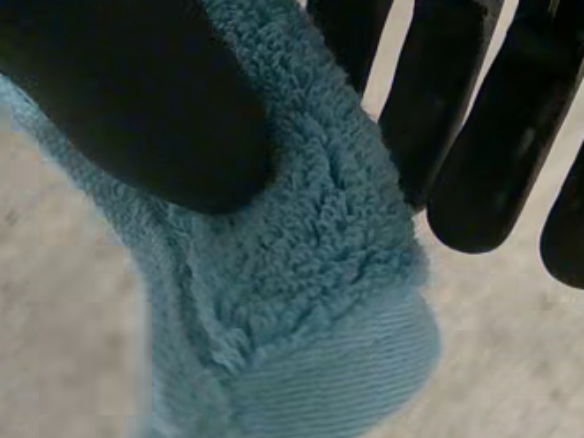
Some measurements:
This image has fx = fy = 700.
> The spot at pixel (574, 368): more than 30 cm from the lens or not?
yep
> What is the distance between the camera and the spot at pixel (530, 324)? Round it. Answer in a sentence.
The picture puts the spot at pixel (530, 324) at a depth of 43 cm.
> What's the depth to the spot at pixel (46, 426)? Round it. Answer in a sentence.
In this image, the depth of the spot at pixel (46, 426) is roughly 45 cm.
